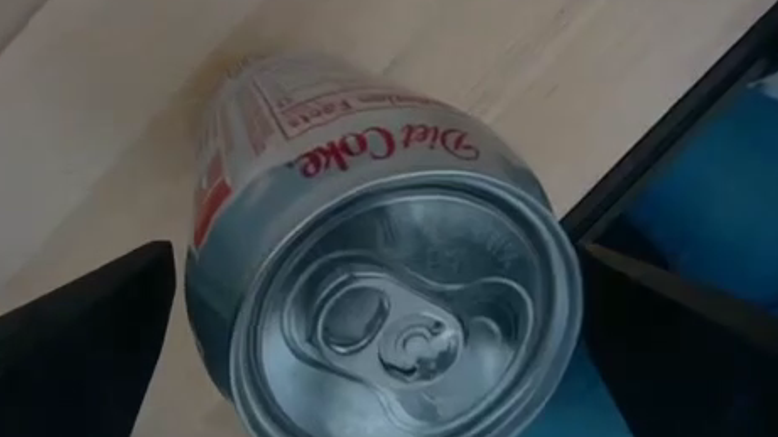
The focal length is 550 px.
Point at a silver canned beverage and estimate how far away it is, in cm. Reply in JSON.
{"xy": [383, 272], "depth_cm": 7.8}
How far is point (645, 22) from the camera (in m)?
0.218
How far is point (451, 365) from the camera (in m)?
0.086
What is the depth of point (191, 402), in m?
0.227
